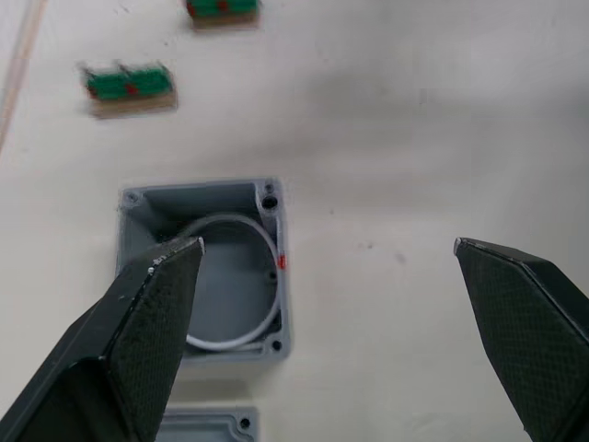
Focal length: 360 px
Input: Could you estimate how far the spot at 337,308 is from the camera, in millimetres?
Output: 180 millimetres
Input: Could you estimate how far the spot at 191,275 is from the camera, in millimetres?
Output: 95 millimetres
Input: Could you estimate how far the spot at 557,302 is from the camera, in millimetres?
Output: 64 millimetres
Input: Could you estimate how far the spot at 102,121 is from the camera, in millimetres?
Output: 223 millimetres
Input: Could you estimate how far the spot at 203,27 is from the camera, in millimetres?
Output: 241 millimetres
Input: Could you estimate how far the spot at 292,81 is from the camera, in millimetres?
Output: 225 millimetres
